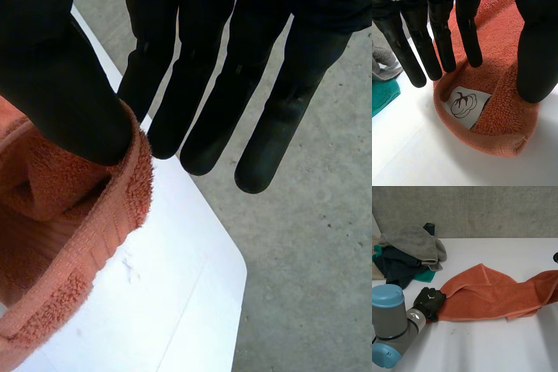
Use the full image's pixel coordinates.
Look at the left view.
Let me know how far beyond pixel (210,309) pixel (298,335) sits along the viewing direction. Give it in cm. 29.4
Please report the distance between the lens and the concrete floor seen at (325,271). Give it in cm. 73.5
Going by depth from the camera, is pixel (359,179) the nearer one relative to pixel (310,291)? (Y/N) Y.
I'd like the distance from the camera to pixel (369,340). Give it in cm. 75.4
